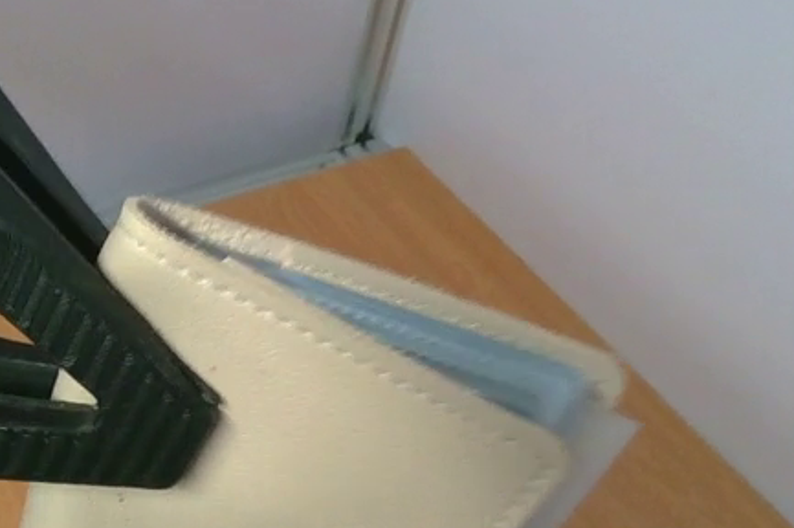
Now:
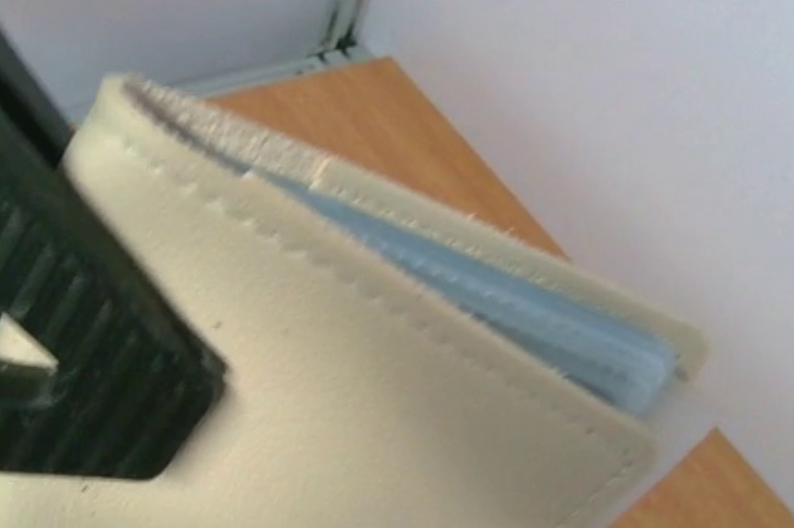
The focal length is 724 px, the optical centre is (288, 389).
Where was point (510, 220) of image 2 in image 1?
[526, 290]
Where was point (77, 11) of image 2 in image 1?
[122, 126]
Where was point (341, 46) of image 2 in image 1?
[360, 140]
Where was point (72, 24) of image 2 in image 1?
[117, 137]
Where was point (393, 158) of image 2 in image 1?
[412, 239]
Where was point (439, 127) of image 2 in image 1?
[454, 208]
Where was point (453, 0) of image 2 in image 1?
[460, 95]
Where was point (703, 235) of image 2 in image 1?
[708, 295]
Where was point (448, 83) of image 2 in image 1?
[460, 168]
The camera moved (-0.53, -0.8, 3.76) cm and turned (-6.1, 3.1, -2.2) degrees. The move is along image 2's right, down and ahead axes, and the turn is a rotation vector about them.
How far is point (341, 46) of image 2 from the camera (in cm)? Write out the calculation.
In image 1: (360, 140)
Lens distortion: small
With the camera's turn undone = (360, 140) rotated by (6.1, -3.1, 2.2) degrees = (334, 54)
Parallax in y = 54 − 46 = 8 px, too small to triangulate
Depth by eye ≈ 75.9 cm
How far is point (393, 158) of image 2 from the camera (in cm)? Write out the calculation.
In image 1: (412, 239)
Lens distortion: small
With the camera's turn undone = (412, 239) rotated by (6.1, -3.1, 2.2) degrees = (382, 162)
Parallax in x = 382 − 393 = -11 px
Pixels from centre = 382 − 288 = 94 px
Depth = (focal length × move right − pixels from centre × move ahead) / parallax = (724 × (-0.53) − 94 × 3.76) / (-11) = (-383.72 − 353.44) / (-11) = -737.16 / (-11) = 67.0 cm
